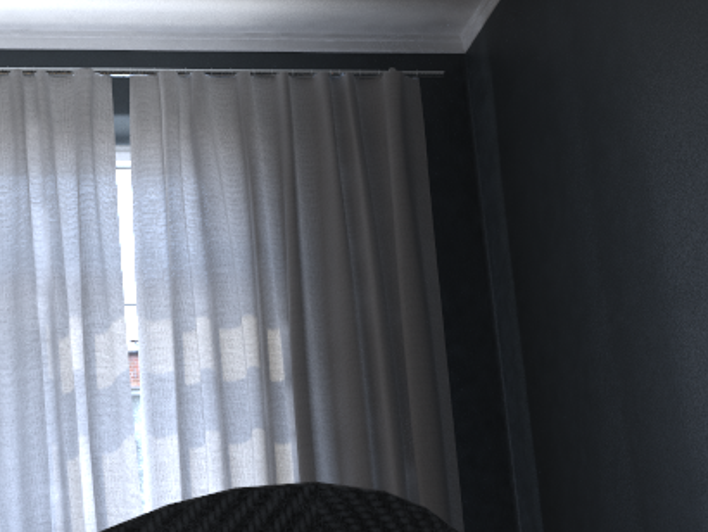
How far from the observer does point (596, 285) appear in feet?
13.8

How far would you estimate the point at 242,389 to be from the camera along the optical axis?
4.49 meters

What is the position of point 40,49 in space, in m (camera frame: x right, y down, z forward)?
(-1.01, -0.69, 4.92)

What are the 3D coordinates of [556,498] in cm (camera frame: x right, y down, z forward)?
(59, 68, 447)

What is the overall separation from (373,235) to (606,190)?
85 cm

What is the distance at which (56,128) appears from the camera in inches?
184

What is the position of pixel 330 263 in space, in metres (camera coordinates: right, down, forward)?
(-0.07, -0.01, 4.70)

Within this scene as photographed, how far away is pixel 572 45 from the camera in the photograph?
4371 mm

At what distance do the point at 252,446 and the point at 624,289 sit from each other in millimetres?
1178

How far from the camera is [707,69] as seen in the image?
3607mm

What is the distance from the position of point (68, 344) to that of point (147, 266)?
14.1 inches

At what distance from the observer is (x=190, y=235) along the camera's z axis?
4649 mm

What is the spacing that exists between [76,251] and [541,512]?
1.59m

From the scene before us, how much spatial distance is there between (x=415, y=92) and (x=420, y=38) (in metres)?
0.32

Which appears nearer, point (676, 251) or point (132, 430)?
point (676, 251)

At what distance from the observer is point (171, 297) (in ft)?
14.8

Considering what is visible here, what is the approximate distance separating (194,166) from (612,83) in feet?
4.33

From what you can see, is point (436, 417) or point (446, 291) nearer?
point (436, 417)

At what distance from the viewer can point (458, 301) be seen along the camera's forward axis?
4967 mm

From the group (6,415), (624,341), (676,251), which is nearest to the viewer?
(676,251)

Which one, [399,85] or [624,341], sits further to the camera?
[399,85]

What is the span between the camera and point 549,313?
4.53 meters

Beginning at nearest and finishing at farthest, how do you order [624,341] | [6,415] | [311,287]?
[624,341] → [6,415] → [311,287]
